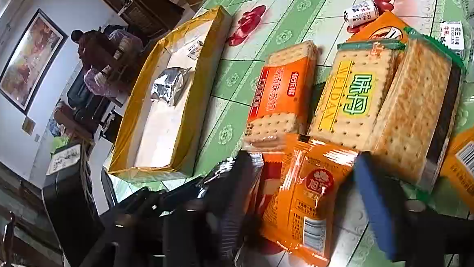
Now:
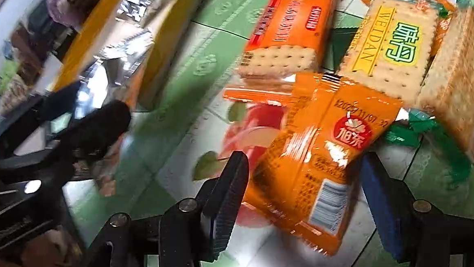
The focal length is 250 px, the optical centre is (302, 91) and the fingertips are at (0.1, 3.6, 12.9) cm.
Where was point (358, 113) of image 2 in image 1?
[323, 165]
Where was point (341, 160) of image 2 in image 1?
[313, 203]
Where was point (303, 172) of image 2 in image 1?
[292, 212]
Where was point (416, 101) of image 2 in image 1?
[366, 149]
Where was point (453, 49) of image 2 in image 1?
[393, 95]
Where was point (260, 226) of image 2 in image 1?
[275, 252]
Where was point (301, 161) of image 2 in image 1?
[289, 205]
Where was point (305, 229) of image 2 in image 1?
[303, 251]
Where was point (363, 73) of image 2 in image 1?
[326, 130]
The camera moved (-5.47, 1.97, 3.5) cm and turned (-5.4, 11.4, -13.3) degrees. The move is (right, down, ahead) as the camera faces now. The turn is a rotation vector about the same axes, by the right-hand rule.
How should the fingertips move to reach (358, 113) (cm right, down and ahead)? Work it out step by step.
Match in image 1: (323, 165)
Lens distortion: small
Corrected for the turn = (323, 165) rotated by (5.4, -11.4, 13.3) degrees = (259, 138)
Disparity in x = 259 − 358 = -99 px
Pixels from centre = 259 − 302 = -43 px
Depth = (focal length × move right − pixels from centre × move ahead) ÷ disparity = (250 × (-5.47) − (-43) × 3.5) ÷ (-99) = (-1367.5 − (-150.5)) ÷ (-99) = -1217 ÷ (-99) = 12.3 cm
Right of the camera = (x − centre x) × depth ÷ focal length = (358 − 302) × 12.3 ÷ 250 = 2.8 cm
Down from the camera = (y − centre y) × depth ÷ focal length = (113 − 91) × 12.3 ÷ 250 = 1.1 cm
Offset = (right, down, depth) − fingertips = (2.8, 1.1, 12.3) − (0.1, 3.6, 12.9) = (2.7, -2.5, -0.6) cm
Would the fingertips close on that exact spot? no
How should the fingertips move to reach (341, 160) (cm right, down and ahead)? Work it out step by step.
Match in image 1: (313, 203)
Lens distortion: small
Corrected for the turn = (313, 203) rotated by (5.4, -11.4, 13.3) degrees = (241, 172)
Disparity in x = 241 − 341 = -100 px
Pixels from centre = 241 − 302 = -61 px
Depth = (focal length × move right − pixels from centre × move ahead) ÷ disparity = (250 × (-5.47) − (-61) × 3.5) ÷ (-100) = (-1367.5 − (-213.5)) ÷ (-100) = -1154 ÷ (-100) = 11.5 cm
Right of the camera = (x − centre x) × depth ÷ focal length = (341 − 302) × 11.5 ÷ 250 = 1.8 cm
Down from the camera = (y − centre y) × depth ÷ focal length = (160 − 91) × 11.5 ÷ 250 = 3.2 cm
Offset = (right, down, depth) − fingertips = (1.8, 3.2, 11.5) − (0.1, 3.6, 12.9) = (1.7, -0.4, -1.4) cm
Would the fingertips close on that exact spot? yes
